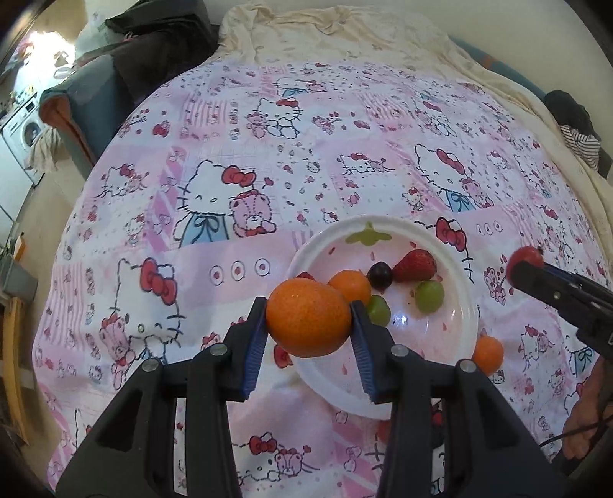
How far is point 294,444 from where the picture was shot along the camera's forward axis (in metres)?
0.142

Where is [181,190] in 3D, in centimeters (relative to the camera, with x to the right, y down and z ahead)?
(-15.1, -6.6, 24.6)

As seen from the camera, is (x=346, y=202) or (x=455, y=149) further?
(x=455, y=149)

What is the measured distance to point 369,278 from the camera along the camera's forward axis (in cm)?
22.6

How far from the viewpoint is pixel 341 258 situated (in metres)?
0.237

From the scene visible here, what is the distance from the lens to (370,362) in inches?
2.92

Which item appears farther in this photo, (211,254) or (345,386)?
(211,254)

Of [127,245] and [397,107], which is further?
[397,107]

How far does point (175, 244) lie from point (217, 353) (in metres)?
0.169

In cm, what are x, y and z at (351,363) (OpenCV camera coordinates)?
(3.8, 10.5, 18.9)

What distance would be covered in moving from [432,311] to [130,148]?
0.425 meters

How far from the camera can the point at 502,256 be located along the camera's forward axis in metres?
0.235

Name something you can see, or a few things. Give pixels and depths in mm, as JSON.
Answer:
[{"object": "dark grape", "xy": [379, 274], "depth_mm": 222}, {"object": "strawberry", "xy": [415, 264], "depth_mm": 217}, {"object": "white plate", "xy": [421, 344], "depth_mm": 201}]

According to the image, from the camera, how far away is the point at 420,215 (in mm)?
258

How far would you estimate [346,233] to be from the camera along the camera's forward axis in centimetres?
23.9

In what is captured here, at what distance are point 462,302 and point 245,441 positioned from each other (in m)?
0.244

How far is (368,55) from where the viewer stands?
0.685 metres

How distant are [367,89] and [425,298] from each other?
454 millimetres
